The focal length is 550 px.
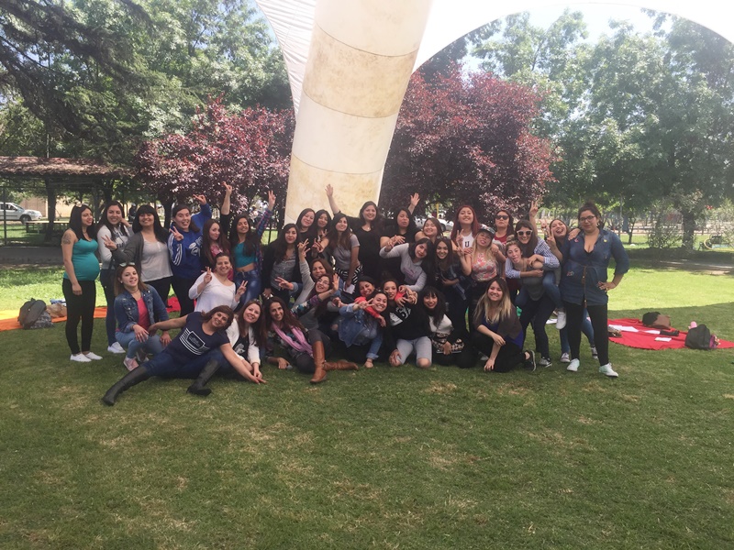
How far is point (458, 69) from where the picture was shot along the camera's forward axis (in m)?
15.6

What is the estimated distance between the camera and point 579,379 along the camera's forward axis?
16.8 ft

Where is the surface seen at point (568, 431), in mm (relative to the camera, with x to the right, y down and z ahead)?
(1433, 1113, 3947)

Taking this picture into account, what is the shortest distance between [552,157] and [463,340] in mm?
13505

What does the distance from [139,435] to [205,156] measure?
10499mm

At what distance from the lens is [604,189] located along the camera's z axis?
881 inches

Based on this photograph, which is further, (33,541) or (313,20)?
(313,20)

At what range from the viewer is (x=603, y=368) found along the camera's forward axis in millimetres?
5301

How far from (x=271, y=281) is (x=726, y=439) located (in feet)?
13.5

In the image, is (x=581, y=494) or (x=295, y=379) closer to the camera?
(x=581, y=494)

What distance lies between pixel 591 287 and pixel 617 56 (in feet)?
65.8

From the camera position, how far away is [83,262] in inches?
201

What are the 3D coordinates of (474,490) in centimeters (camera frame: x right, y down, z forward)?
(60, 120, 307)

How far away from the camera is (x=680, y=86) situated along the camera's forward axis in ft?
65.8

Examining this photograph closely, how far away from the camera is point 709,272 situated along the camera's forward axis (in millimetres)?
16312

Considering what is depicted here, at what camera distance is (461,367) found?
5445mm

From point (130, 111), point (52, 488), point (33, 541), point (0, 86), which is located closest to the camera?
point (33, 541)

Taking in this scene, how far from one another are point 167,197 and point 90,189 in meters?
4.73

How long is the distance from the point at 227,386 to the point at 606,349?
3.50m

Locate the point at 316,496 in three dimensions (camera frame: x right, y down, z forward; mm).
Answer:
(-271, 1181, 2957)

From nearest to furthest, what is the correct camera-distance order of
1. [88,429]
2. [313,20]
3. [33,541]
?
[33,541] < [88,429] < [313,20]

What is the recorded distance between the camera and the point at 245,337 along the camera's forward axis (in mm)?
4984

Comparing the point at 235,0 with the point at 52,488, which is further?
the point at 235,0
